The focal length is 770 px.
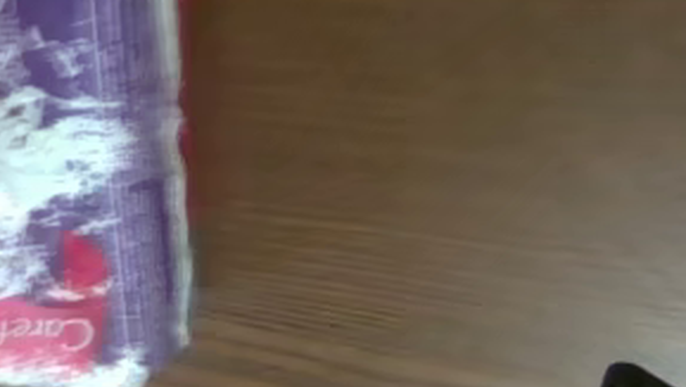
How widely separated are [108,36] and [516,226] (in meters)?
0.12

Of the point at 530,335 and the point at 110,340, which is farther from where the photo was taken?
the point at 530,335

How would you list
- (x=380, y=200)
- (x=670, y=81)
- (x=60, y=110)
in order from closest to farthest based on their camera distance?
(x=60, y=110)
(x=670, y=81)
(x=380, y=200)

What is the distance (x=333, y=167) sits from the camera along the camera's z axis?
0.746 feet

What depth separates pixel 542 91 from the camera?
0.21 m

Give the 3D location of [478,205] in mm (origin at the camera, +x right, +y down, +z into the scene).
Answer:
(37, 3, 226)

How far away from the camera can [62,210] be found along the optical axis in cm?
17.9

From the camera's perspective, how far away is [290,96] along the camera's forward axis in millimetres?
222

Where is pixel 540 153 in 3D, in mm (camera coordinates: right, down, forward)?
(53, -12, 218)

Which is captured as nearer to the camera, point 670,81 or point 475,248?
point 670,81

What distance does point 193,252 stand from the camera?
24.2 cm

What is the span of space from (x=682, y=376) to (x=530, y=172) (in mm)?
73

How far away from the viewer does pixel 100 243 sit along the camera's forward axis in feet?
0.59

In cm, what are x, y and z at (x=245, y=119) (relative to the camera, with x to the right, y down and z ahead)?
(-2.9, -2.2, 22.6)

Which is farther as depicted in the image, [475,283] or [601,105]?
[475,283]

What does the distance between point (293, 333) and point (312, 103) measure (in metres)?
0.07

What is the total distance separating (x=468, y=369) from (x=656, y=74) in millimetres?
100

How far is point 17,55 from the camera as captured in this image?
16.8cm

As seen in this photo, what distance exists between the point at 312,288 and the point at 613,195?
90 millimetres

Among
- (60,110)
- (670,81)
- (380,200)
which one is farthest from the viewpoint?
(380,200)

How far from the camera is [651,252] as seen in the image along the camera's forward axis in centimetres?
22.4

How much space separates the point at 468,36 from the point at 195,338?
128 mm

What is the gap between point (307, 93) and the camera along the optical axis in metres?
0.22
